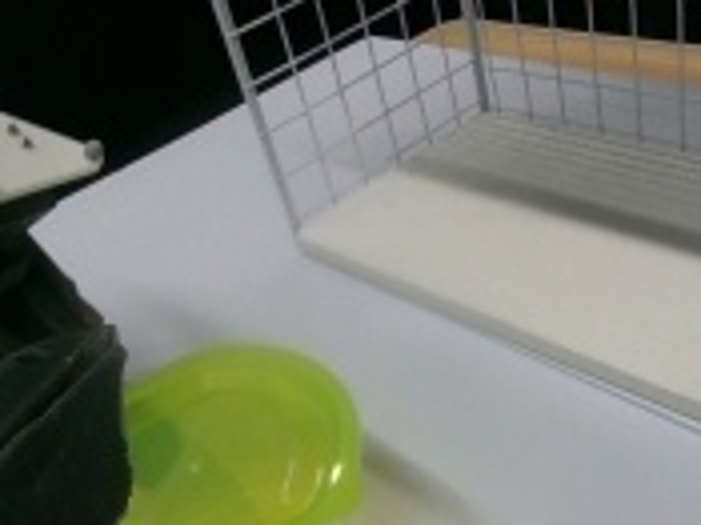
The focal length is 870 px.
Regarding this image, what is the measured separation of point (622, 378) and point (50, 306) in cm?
22.0

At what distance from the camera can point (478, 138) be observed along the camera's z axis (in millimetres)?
515

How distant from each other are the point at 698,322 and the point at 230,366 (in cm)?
18.0

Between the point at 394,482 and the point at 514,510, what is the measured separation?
0.158 ft

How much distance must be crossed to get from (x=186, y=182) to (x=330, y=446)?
0.371 m

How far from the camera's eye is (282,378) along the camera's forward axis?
0.955ft

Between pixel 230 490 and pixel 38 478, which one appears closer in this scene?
pixel 38 478

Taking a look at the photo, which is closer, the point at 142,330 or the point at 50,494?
the point at 50,494

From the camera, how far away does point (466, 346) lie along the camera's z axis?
14.94 inches

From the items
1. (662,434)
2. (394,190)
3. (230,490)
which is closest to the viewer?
(230,490)

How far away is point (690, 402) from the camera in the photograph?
304mm

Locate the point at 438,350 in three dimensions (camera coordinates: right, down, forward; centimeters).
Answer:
(3.9, 3.9, 38.2)

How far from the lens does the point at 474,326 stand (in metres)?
0.383

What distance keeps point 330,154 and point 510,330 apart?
24.8cm

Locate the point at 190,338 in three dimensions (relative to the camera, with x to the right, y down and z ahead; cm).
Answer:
(-8.0, 3.9, 43.8)

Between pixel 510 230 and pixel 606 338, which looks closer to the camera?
pixel 606 338

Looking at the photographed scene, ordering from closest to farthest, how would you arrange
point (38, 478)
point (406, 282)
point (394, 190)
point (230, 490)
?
1. point (38, 478)
2. point (230, 490)
3. point (406, 282)
4. point (394, 190)

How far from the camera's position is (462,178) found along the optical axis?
47.6 cm

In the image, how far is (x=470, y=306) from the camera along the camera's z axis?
0.381 metres

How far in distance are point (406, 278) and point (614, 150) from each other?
141 millimetres

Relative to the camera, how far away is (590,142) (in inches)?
18.71

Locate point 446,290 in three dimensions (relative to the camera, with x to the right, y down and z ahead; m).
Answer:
(0.044, 0.013, 0.395)

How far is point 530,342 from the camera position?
0.358 m
